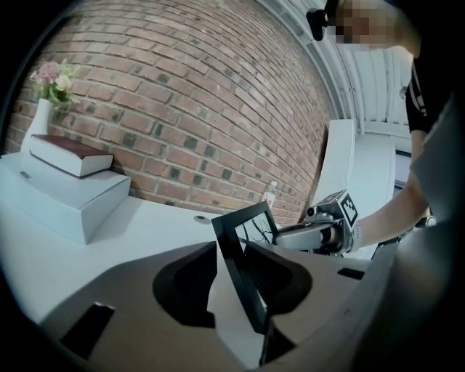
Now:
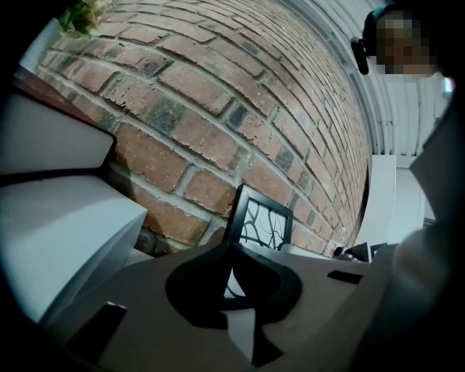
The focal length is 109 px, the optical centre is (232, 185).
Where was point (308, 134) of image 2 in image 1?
[210, 122]
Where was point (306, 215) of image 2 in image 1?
[220, 172]
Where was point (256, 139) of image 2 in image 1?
[170, 139]
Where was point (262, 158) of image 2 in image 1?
[175, 146]
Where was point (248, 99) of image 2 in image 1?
[163, 119]
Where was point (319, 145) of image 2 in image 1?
[223, 126]
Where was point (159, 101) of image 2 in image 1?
[125, 135]
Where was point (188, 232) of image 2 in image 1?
[149, 185]
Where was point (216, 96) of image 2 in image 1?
[147, 125]
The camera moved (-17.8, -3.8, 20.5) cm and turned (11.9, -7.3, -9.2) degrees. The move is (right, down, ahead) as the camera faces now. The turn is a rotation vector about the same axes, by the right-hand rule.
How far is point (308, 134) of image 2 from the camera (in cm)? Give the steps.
Same point in image 1: (210, 122)
Lens distortion: too large to triangulate
Estimated depth ≈ 21.2 cm
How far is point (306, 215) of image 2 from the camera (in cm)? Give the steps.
Same point in image 1: (220, 172)
Lens distortion: too large to triangulate
Estimated depth ≈ 24.0 cm
